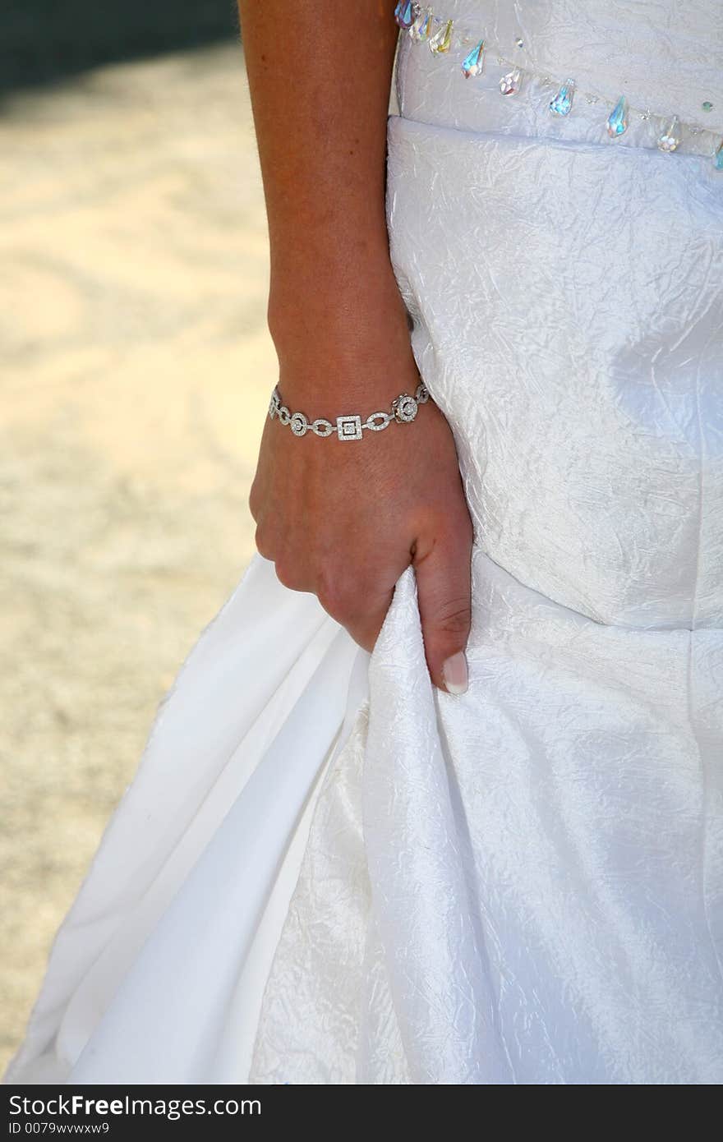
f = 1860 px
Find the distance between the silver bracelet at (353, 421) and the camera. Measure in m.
0.742 m.
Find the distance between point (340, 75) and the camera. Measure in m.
0.715 m.
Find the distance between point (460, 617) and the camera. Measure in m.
0.755 m.
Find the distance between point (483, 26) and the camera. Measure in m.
0.692 m.
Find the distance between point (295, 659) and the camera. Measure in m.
0.896 m.
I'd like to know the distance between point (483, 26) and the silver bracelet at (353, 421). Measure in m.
0.158 m.
